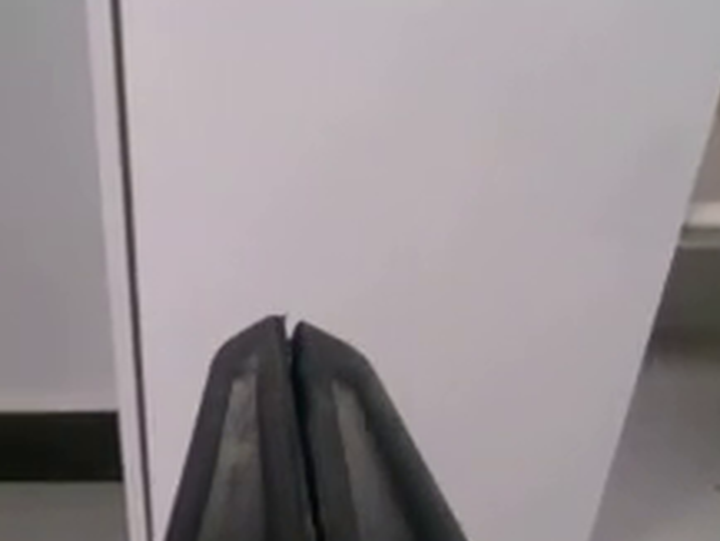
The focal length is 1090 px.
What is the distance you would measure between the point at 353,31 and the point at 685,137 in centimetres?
12.2

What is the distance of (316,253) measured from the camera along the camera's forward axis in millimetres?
405

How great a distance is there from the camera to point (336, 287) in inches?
16.25

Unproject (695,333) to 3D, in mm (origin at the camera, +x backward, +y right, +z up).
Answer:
(-705, 203, -42)

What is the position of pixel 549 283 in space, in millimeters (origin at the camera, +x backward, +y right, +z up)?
(-424, 69, -6)

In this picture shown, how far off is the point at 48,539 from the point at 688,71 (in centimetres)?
47.8

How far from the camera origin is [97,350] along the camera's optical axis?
0.675 metres

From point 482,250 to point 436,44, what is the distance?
8.1 centimetres

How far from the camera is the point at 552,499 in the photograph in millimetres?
483

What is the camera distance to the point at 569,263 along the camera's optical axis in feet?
1.380

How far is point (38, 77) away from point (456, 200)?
287 mm

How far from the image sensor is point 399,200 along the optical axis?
1.306 feet

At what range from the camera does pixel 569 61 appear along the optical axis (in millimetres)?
380

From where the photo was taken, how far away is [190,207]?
389mm

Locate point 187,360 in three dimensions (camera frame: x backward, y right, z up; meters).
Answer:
(-0.421, -0.068, -0.035)

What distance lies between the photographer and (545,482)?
47.7 cm
